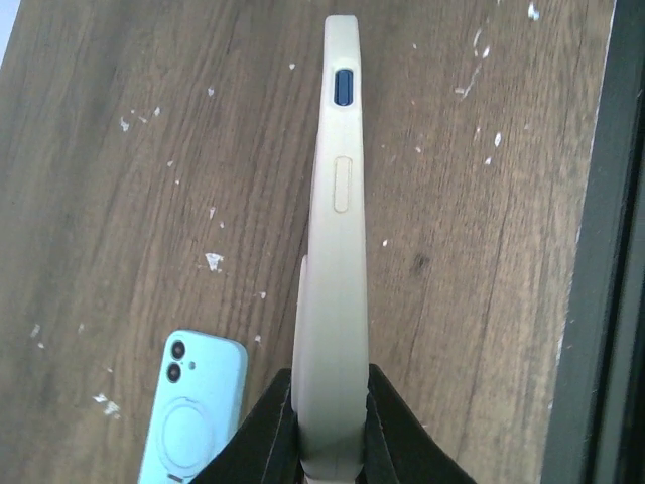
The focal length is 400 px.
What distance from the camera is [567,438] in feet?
0.709

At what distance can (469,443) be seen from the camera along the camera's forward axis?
23.2 cm

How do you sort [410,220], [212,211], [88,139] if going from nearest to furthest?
[410,220]
[212,211]
[88,139]

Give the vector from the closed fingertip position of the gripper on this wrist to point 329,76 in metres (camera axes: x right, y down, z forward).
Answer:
(0.000, -0.086, 0.023)

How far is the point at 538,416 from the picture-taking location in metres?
0.220

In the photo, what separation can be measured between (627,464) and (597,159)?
16.8 cm

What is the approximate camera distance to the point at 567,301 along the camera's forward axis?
0.738ft

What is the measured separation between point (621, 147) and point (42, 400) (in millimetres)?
524

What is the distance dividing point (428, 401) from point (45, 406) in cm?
37.1

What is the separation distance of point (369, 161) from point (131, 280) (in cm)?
24.5

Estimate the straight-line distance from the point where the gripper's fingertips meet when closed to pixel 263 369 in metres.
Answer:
0.212

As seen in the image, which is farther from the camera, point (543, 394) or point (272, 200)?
point (272, 200)

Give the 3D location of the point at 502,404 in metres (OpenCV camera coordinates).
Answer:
(0.102, 0.093, 0.228)

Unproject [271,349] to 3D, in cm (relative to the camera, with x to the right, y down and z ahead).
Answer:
(-4.1, 7.7, 29.4)

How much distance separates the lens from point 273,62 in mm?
342

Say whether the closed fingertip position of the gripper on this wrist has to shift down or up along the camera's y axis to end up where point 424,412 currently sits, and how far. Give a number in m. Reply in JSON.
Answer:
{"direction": "down", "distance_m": 0.069}

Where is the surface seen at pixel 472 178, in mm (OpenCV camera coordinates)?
(95, -43, 258)

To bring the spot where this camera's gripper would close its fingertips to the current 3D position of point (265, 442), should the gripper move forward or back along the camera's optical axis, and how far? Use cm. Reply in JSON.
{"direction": "back", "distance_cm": 3.5}

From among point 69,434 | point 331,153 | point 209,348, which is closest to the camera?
point 331,153

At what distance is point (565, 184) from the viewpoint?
235 millimetres

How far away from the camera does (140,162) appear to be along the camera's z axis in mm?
388

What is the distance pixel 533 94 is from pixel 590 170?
60mm

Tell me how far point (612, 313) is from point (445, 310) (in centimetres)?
9.0

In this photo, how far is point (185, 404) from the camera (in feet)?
0.993

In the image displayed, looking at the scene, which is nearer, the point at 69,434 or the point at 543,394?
the point at 543,394

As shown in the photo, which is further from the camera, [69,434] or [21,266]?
[21,266]

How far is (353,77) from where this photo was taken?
0.386ft
